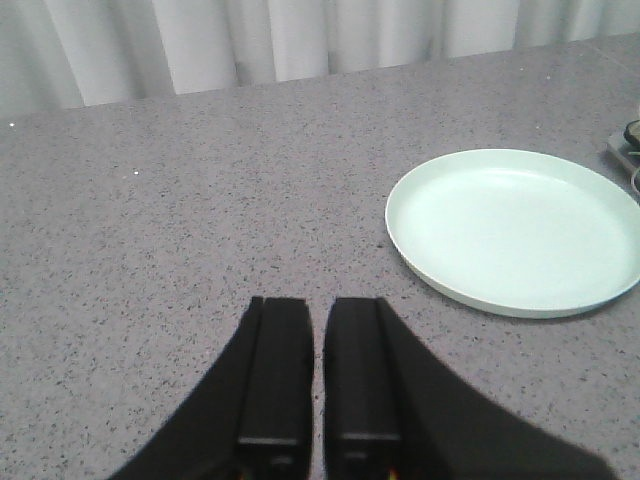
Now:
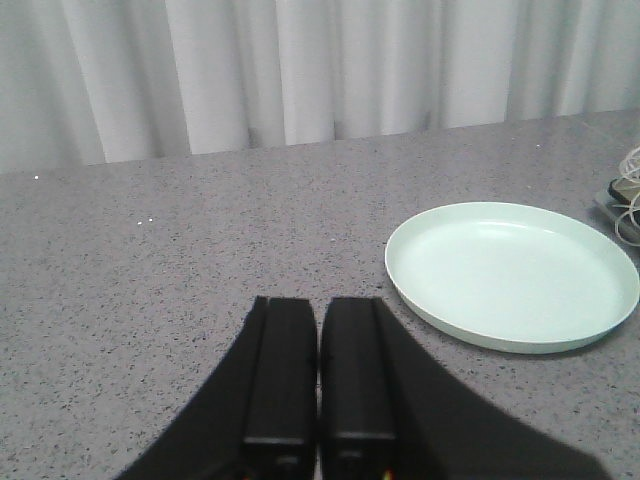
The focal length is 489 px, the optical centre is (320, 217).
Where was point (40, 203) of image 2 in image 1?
[18, 155]
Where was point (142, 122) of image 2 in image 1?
[120, 60]
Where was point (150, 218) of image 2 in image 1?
[136, 171]
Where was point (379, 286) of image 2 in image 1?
[379, 245]
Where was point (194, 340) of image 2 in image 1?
[189, 308]
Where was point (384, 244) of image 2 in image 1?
[384, 198]
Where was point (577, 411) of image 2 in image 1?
[584, 379]
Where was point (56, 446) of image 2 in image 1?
[54, 425]
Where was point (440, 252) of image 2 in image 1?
[443, 206]
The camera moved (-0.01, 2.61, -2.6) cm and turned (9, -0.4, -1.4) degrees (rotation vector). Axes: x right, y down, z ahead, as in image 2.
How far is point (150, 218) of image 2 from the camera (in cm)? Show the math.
Match in image 1: (136, 171)
Lens distortion: small
Corrected for the turn = (136, 171) rotated by (-9, 0.4, 1.4) degrees = (141, 244)
Shift in y = 244 - 218 = 26 px
Pixels from centre = 244 - 217 = 27 px
Depth = (focal length * move down - pixels from centre * move ahead) / shift = (489 * 2.61 - 27 * (-2.6)) / 26 = (1276.29 - (-70.2)) / 26 = 1346.49 / 26 = 51.8 cm
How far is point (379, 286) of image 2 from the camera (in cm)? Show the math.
Match in image 1: (379, 245)
Lens distortion: small
Corrected for the turn = (379, 245) rotated by (-9, 0.4, 1.4) degrees = (382, 325)
Shift in y = 325 - 286 = 39 px
Pixels from centre = 325 - 217 = 108 px
Depth = (focal length * move down - pixels from centre * move ahead) / shift = (489 * 2.61 - 108 * (-2.6)) / 39 = (1276.29 - (-280.8)) / 39 = 1557.09 / 39 = 39.9 cm
